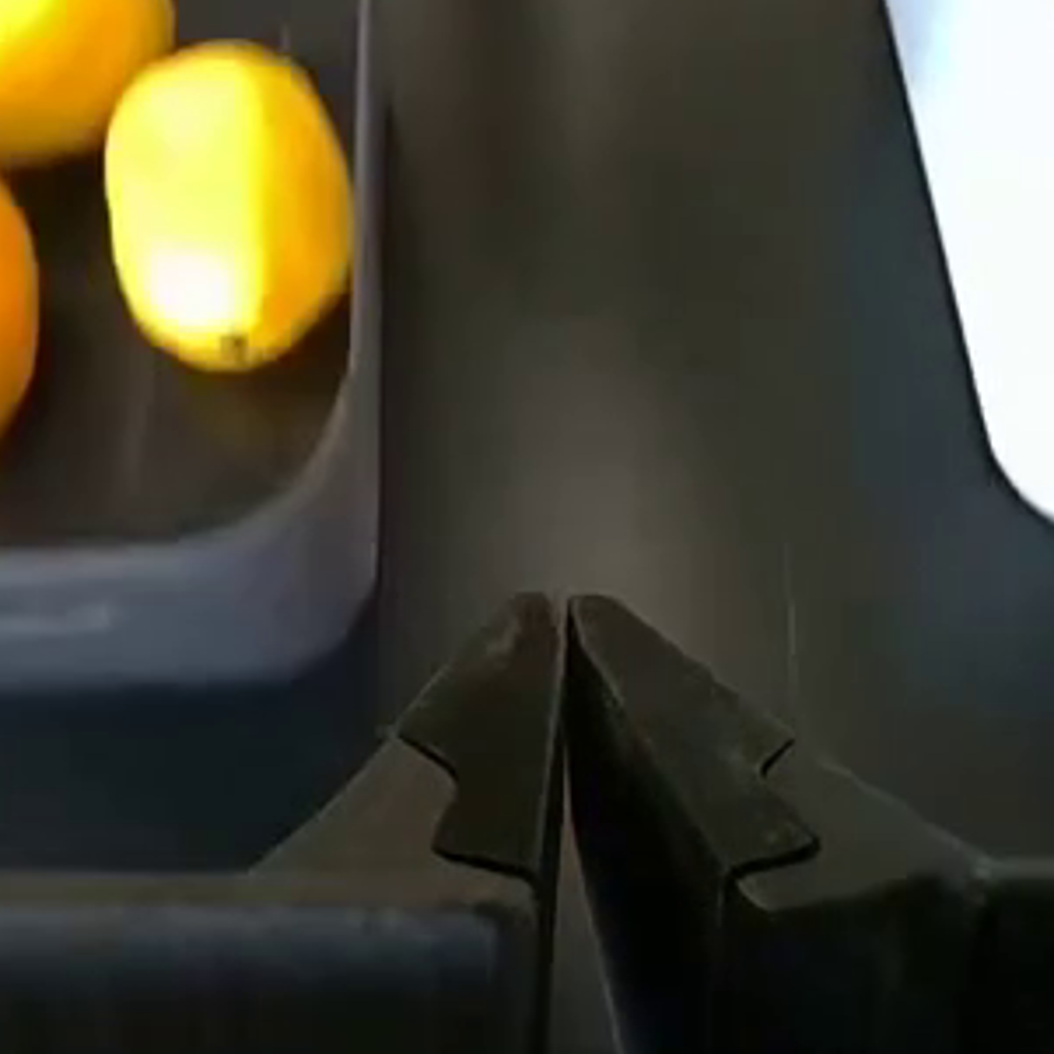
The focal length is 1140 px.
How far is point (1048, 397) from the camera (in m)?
0.20
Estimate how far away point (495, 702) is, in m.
0.08
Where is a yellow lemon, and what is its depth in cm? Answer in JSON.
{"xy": [229, 176], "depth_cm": 22.0}
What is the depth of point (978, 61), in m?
0.22
